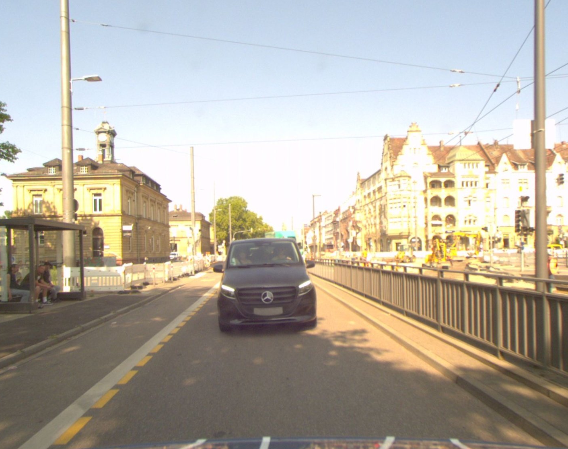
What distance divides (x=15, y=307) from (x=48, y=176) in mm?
36178

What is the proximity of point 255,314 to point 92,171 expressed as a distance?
41.0m

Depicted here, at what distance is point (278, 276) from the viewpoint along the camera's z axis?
689 centimetres

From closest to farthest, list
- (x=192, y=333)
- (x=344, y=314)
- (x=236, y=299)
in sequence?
1. (x=236, y=299)
2. (x=192, y=333)
3. (x=344, y=314)

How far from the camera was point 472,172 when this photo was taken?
70590 millimetres

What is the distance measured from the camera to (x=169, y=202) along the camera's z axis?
200 feet

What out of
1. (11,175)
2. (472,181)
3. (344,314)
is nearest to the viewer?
(344,314)

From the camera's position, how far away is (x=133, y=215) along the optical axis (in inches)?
1734

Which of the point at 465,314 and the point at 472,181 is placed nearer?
the point at 465,314

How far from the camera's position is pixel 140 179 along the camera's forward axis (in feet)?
155

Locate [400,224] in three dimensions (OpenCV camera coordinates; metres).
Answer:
(21.88, 0.25, 70.88)

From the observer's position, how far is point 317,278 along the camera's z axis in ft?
60.0

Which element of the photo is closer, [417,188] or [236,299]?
[236,299]

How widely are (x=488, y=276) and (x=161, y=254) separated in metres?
42.5

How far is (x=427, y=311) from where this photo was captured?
6.04 meters

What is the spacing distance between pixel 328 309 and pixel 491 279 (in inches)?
721

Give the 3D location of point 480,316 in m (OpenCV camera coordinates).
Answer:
(2.39, 1.13, 4.54)

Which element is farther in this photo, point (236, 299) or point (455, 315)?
point (236, 299)

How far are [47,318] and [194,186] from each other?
33.4m

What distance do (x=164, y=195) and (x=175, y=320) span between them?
159 ft

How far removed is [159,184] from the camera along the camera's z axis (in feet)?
178

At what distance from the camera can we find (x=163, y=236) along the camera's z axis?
5453 centimetres

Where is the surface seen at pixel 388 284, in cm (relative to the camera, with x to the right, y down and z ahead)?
(223, 131, 793)
